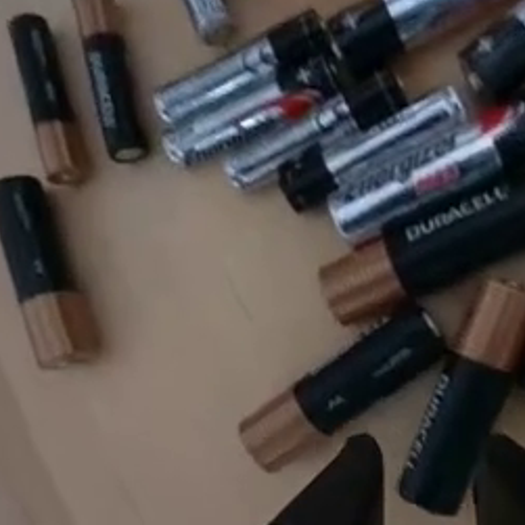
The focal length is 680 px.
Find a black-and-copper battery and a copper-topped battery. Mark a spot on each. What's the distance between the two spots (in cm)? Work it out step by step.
Black-and-copper battery: at (59, 323), depth ≈ 16.4 cm
Copper-topped battery: at (30, 32), depth ≈ 17.0 cm
Offset in the image plane ≈ 7.5 cm
Depth offset = 17.0 - 16.4 = 0.6 cm
Straight-line distance = √(offset in the image plane² + depth offset²) = √(7.5² + 0.6²) = 7.5 cm
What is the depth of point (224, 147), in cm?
16.0
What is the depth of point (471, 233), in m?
0.137
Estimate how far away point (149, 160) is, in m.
0.168
